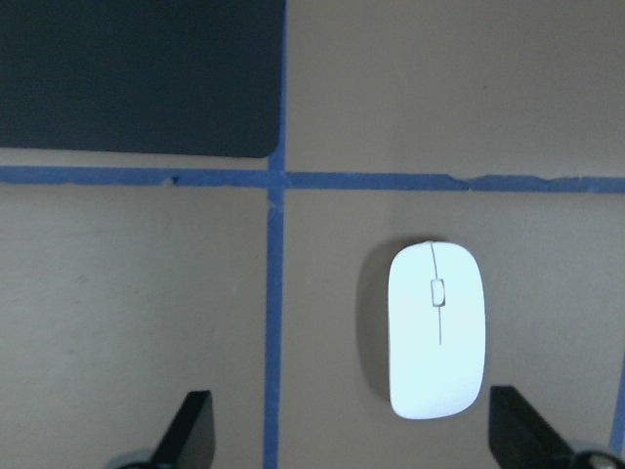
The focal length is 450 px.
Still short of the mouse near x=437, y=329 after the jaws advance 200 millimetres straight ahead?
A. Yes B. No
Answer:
B.
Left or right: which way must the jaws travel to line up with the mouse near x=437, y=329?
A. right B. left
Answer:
A.
